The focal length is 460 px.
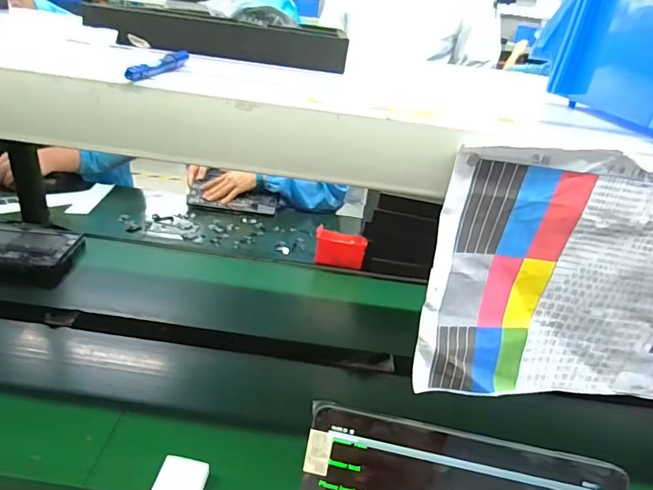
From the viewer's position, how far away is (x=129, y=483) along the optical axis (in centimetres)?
53.0

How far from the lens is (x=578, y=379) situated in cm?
42.0

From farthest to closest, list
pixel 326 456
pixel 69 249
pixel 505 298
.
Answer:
pixel 69 249 → pixel 505 298 → pixel 326 456

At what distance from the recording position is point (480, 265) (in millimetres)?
368

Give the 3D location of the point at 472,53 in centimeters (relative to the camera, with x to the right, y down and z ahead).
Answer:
(47.5, -62.2, 165.9)

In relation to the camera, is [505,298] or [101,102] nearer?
[101,102]

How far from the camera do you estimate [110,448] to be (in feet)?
1.828

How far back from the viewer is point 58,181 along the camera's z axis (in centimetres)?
127.8

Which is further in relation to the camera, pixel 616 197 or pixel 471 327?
pixel 471 327

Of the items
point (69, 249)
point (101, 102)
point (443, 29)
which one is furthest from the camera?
point (443, 29)

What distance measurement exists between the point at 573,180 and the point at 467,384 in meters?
0.172

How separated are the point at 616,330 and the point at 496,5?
1427 millimetres

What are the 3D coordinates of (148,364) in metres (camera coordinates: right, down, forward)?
(-0.292, 0.198, 0.723)

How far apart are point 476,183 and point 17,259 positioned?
35.65 inches

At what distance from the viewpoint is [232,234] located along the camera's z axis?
1.223m

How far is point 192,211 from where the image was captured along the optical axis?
132.1cm

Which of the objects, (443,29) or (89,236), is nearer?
(89,236)

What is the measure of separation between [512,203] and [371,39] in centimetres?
148.1

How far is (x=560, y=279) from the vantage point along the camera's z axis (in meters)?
0.377

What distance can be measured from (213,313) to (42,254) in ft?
1.190

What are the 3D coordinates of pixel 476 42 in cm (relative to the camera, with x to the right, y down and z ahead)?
(48.2, -64.9, 163.5)

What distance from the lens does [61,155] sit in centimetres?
124.2

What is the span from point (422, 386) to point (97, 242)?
2.927 ft
